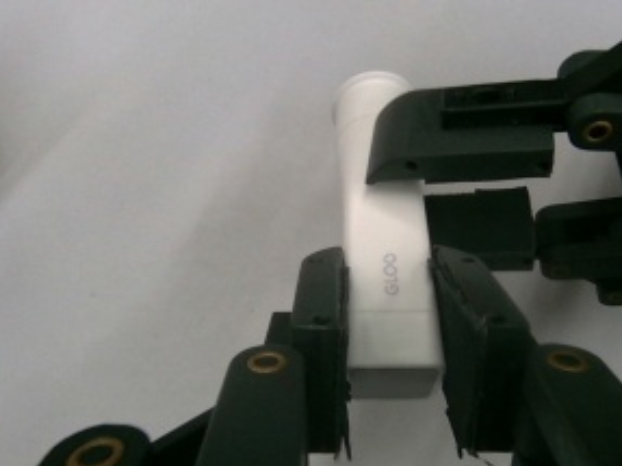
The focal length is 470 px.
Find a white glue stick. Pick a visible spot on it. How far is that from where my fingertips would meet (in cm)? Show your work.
Where the fingertips would meet: pixel (378, 291), depth ≈ 11.4 cm
White glue stick: pixel (393, 330), depth ≈ 8.3 cm
Ahead = object depth − fingertip depth = 8.3 − 11.4 = -3.1 cm
Right of the fingertips ≈ 0.0 cm
Down from the fingertips ≈ 0.5 cm
Distance = √(ahead² + right² + down²) = √((-3.1)² + 0.0² + 0.5²) = 3.1 cm
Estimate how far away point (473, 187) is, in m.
0.205
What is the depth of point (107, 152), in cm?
19.7
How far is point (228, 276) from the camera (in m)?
0.184
